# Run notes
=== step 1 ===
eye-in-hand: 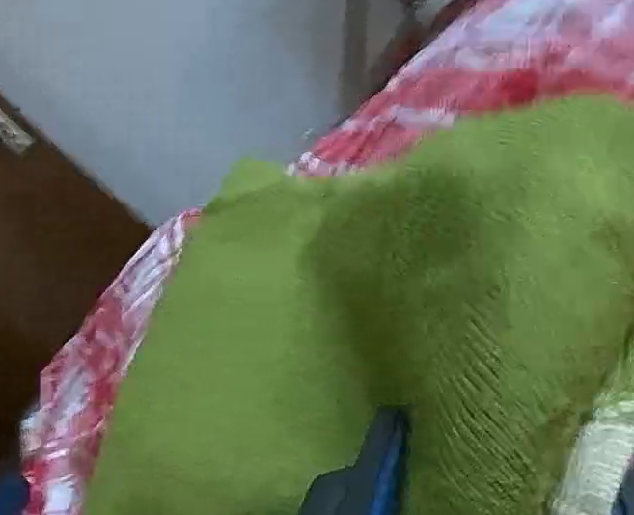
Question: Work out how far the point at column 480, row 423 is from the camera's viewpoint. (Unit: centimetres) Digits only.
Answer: 8.5

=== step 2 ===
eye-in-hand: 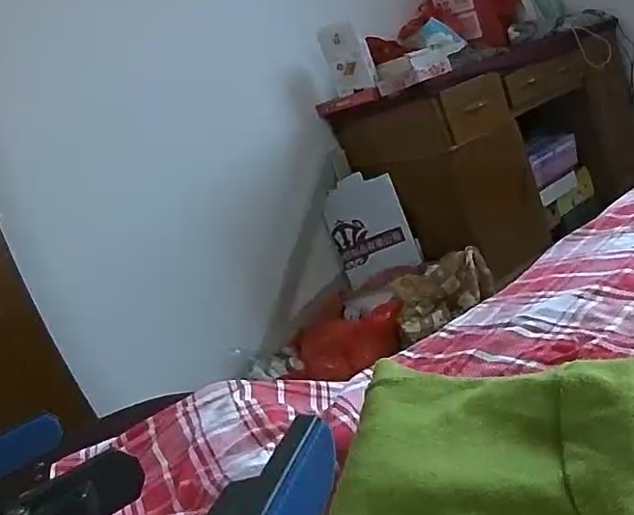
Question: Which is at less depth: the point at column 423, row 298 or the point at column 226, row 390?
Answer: point at column 226, row 390

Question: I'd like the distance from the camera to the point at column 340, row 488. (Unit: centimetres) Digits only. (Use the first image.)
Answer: 9.1

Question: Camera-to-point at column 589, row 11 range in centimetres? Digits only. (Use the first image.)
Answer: 23.0

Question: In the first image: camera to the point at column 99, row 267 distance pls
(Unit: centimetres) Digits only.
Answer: 161.8

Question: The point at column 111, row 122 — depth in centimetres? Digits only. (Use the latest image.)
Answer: 173.5

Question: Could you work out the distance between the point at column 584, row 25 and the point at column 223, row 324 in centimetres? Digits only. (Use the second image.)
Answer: 171.2

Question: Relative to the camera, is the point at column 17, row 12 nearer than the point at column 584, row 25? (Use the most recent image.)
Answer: yes

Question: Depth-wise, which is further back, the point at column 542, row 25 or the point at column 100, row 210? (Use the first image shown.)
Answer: point at column 100, row 210

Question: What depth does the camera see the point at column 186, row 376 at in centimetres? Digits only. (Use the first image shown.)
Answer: 19.1

